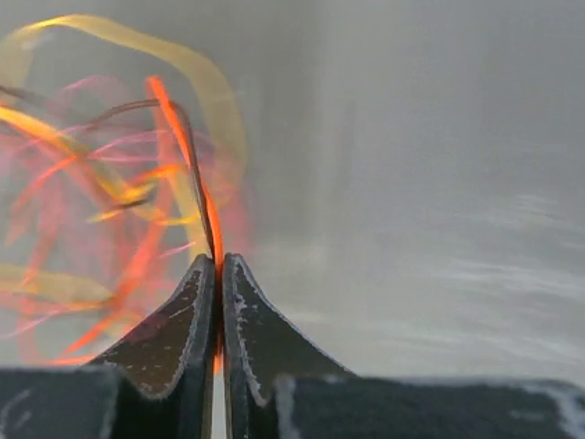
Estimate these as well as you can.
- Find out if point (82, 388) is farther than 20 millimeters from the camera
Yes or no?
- Yes.
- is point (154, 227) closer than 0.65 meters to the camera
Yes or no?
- Yes.
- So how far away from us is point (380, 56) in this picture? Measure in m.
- 0.253 meters from the camera.
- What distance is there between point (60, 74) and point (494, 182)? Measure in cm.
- It's about 22.7 centimeters.
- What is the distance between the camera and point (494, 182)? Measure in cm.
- 25.2 centimeters from the camera.
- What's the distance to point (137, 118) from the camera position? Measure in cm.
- The camera is 27.7 centimeters from point (137, 118).
